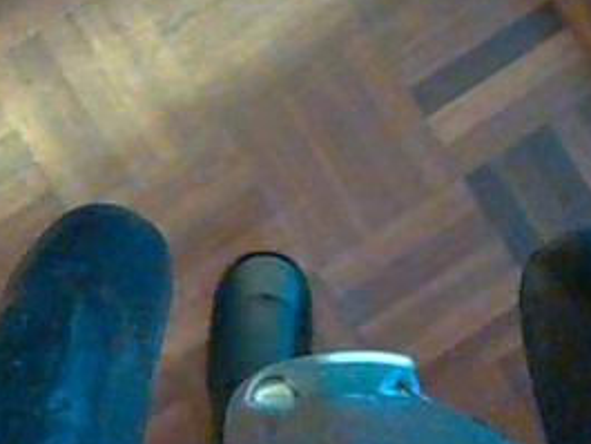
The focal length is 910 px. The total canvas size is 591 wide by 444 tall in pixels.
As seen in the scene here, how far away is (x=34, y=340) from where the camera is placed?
0.229 ft

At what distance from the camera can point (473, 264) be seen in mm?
665

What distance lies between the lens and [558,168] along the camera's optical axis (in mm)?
666

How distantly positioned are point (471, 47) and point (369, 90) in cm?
8.2

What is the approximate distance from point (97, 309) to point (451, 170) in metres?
0.603

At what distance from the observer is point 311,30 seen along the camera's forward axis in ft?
2.152

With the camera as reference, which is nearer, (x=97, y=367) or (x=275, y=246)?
(x=97, y=367)

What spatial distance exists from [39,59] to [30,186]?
0.301ft

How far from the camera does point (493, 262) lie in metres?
0.666

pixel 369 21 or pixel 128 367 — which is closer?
pixel 128 367

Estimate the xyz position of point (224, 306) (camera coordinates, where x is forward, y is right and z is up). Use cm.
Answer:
(63.3, -5.0, -6.0)

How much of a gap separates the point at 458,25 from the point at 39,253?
0.610m

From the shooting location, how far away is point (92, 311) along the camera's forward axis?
75 millimetres

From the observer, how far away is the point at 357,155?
25.95 inches

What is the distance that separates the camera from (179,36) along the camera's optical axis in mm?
650

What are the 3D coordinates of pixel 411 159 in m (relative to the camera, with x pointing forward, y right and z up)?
(0.661, 0.084, 0.045)

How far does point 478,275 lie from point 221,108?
22.4 cm

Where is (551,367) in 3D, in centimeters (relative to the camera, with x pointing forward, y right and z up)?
(9.9, 2.8, -1.6)

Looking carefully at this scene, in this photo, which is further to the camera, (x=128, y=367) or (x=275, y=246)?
(x=275, y=246)

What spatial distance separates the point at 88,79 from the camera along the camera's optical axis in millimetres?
648

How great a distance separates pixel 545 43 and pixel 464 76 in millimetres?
65
